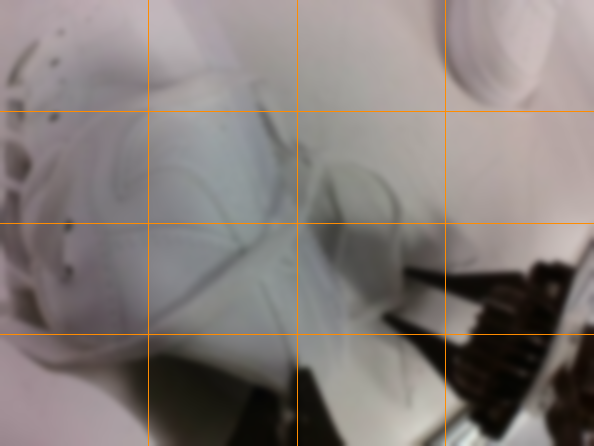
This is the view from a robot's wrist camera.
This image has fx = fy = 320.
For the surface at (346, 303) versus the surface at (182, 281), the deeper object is the surface at (346, 303).
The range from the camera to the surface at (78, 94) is 11.8 centimeters.
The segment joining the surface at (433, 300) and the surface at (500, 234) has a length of 8.0 centimeters.
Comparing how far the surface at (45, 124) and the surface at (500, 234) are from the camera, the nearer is the surface at (45, 124).
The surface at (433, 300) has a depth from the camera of 20.9 centimeters.
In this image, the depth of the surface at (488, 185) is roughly 21.1 centimeters.
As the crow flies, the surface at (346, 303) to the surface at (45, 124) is 19.9 centimeters.
